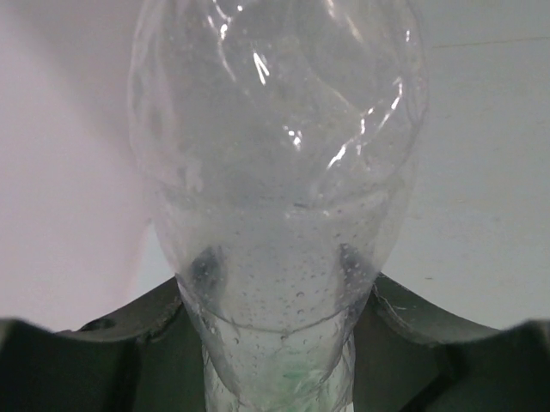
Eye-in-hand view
> From this vantage point, how far off is point [468, 265]? No need to be exact.
Roughly 27cm.
> Tell me the distance from the viewpoint to point [298, 353]. No need to be exact.
I'd say 8cm.
> Point [468, 265] from point [298, 353], distance? No need to be exact.
Looks like 24cm.
> What distance separates point [477, 276] from the camera? No need to be exact.
27cm from the camera.
> Camera-to-point [110, 249] range? No need to be exact.
Its depth is about 67cm.
> From this vantage point, how far off is point [477, 203]? No need to be exact.
I'd estimate 27cm.
